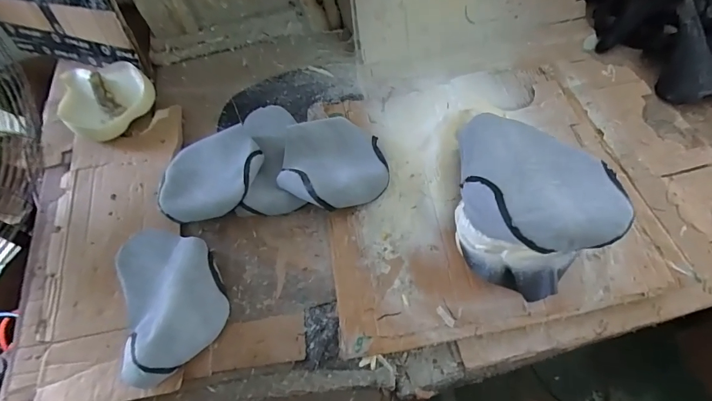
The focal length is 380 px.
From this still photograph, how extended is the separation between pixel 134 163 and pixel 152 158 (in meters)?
0.037

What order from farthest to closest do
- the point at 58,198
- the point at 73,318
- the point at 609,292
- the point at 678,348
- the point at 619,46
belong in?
1. the point at 678,348
2. the point at 619,46
3. the point at 58,198
4. the point at 73,318
5. the point at 609,292

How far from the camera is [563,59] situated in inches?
38.28

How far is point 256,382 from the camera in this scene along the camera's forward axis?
2.131 ft

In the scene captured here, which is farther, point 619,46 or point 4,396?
point 619,46

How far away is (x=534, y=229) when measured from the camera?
51.1 cm

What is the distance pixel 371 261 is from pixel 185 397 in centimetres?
39.5

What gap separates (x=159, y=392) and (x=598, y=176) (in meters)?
0.765

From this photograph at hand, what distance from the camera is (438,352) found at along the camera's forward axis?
0.662 metres

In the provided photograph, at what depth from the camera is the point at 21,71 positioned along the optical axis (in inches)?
39.69

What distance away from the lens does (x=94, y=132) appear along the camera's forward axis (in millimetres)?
839

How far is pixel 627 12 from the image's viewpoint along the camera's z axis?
101.2 cm

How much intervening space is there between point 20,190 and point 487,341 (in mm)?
1114

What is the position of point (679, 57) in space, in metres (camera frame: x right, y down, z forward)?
(0.768, -0.339, 0.911)

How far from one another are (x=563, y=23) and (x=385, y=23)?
0.508 meters

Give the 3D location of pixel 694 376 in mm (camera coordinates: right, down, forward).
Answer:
(1004, 523, 1137)

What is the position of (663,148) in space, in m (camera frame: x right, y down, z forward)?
(0.634, -0.107, 0.792)

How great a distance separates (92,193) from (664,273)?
3.604 ft

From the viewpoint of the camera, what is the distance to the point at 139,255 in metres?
0.730

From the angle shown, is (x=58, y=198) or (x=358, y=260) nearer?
(x=358, y=260)

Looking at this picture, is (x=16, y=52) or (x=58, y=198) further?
(x=16, y=52)

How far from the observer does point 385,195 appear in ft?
2.515

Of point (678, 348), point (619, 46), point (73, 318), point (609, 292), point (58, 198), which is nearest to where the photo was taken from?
point (609, 292)
